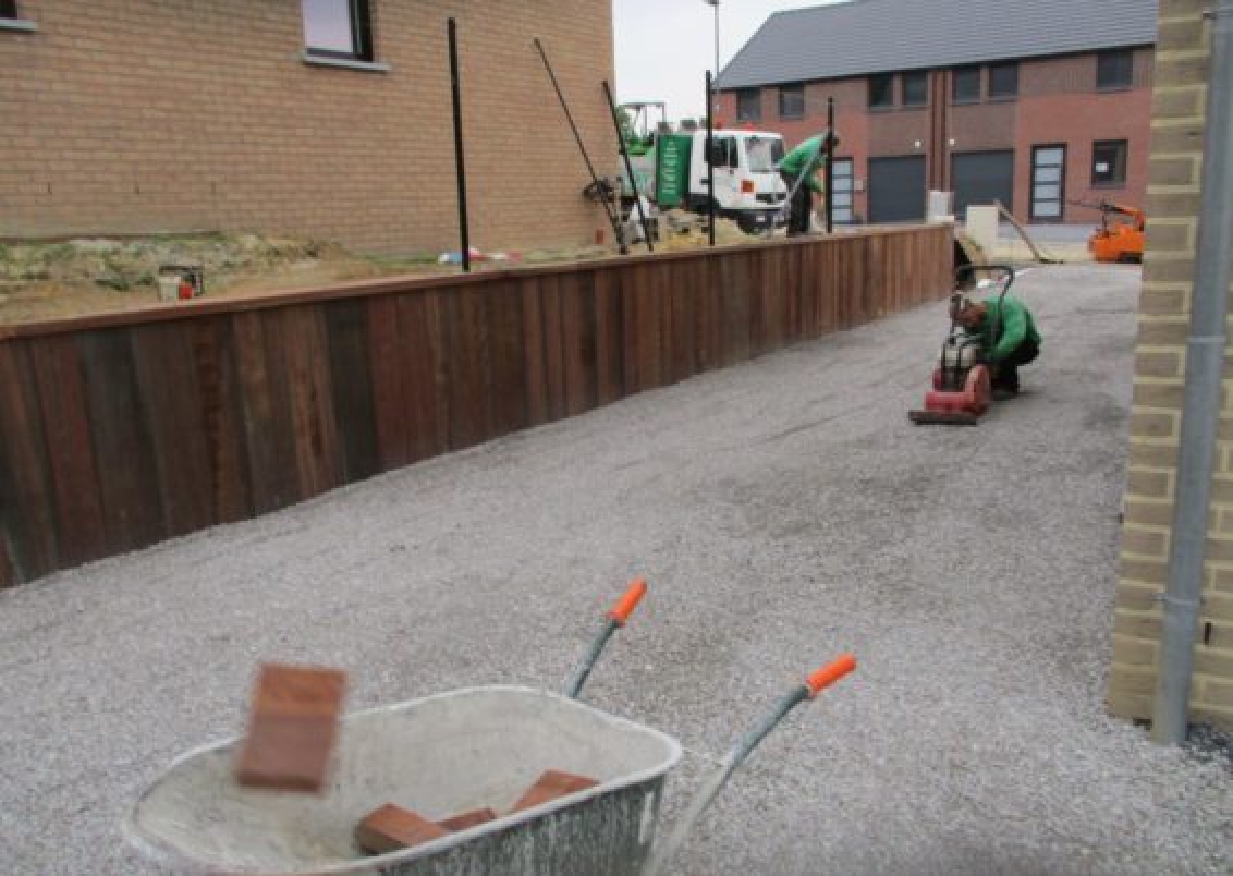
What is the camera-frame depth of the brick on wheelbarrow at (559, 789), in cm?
234.2
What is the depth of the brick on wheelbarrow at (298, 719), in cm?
176.5
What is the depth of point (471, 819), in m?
2.367
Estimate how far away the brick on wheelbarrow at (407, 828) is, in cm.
230.3
